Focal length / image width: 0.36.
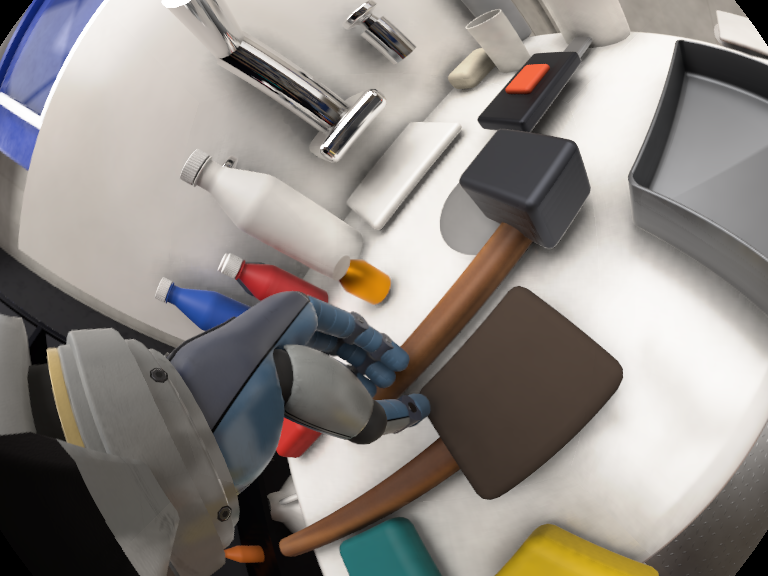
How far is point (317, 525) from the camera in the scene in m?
0.159

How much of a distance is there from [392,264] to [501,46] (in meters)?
0.311

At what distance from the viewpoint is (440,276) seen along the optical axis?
0.703ft

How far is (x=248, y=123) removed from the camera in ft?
0.898

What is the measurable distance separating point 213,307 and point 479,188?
0.344 metres

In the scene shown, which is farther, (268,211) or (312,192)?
(312,192)

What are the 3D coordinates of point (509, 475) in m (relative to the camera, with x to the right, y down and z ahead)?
(0.055, 0.083, 0.092)

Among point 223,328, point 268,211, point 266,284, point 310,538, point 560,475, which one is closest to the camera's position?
point 223,328

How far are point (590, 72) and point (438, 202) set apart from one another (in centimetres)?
23.2

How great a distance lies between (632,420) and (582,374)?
0.045m

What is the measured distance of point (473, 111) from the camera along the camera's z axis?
0.909ft

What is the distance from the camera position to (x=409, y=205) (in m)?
0.288

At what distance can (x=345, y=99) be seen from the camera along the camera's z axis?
30.4cm

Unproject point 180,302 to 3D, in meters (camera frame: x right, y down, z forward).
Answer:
(-0.275, 0.020, 0.299)

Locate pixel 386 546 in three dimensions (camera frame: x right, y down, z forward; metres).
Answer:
(0.002, 0.157, 0.114)

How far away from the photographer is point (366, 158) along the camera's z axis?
0.361 meters

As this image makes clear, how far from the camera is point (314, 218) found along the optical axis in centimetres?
27.4

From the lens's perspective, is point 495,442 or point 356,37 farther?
point 356,37

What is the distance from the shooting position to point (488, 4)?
0.222m

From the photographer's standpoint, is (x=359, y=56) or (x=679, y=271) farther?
(x=359, y=56)

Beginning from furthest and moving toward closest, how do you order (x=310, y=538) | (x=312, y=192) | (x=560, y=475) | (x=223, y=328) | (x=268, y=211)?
(x=312, y=192)
(x=268, y=211)
(x=310, y=538)
(x=560, y=475)
(x=223, y=328)

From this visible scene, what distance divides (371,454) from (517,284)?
0.540 ft

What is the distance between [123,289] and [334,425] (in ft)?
1.477
